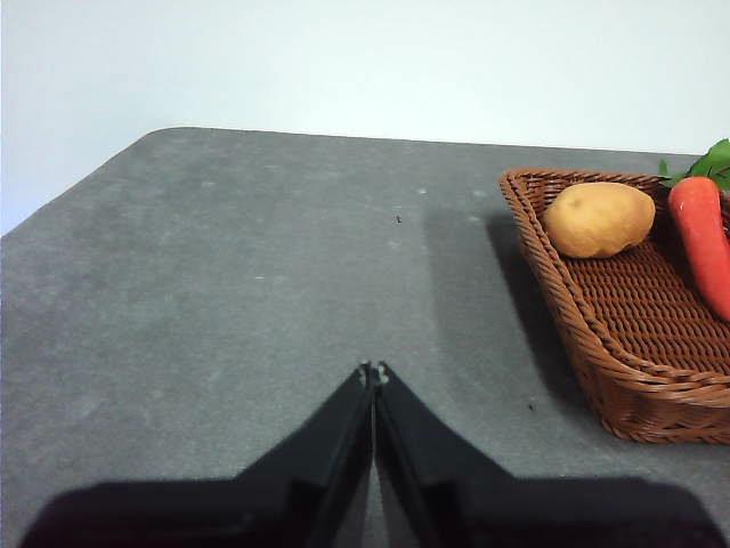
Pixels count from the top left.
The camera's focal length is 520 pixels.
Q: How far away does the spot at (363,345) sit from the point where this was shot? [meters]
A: 0.327 meters from the camera.
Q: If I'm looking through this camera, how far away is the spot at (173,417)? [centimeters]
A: Somewhere near 26.7 centimeters.
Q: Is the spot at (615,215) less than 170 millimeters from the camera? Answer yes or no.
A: No.
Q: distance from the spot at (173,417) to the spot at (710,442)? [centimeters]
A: Estimated: 27.9 centimeters.
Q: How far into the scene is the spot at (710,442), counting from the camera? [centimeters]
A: It's about 27.2 centimeters away.
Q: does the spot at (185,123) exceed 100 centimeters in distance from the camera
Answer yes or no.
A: No.
